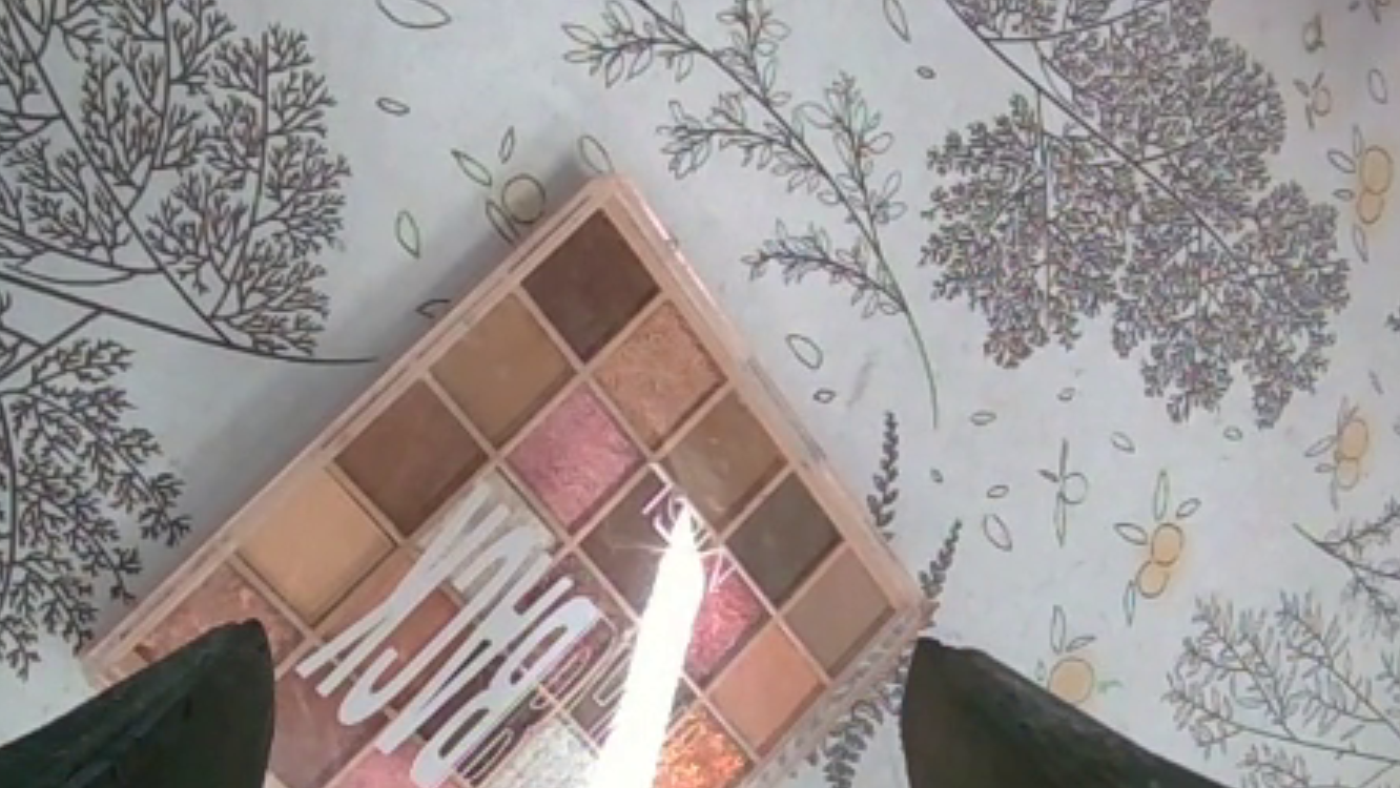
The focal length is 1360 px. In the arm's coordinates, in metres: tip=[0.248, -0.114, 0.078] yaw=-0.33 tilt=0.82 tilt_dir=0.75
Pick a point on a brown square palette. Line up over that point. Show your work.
Brown square palette: at (565, 578)
Going straight down, the gripper lands at: (399, 563)
Gap right in the image: about 0.029 m
Gap up in the image: about -0.006 m
Image right, in the arm's axes = (cos(yaw), sin(yaw)) = (cos(-0.33), sin(-0.33)) = (0.946, -0.324)
Image up, in the arm's axes = (-sin(yaw), cos(yaw)) = (0.324, 0.946)
Move = gap right * image right + gap up * image up = 0.029 * (0.946, -0.324) + (-0.006) * (0.324, 0.946) = (0.025, -0.015) m
Goal = tip + move = (0.248, -0.114) + (0.025, -0.015) = (0.273, -0.129) m
Length of the move = sqrt(0.025^2 + (-0.015)^2) = 0.029 m
Lined up before the move (within 0.02 m)? 0.029 >= 0.02, so no
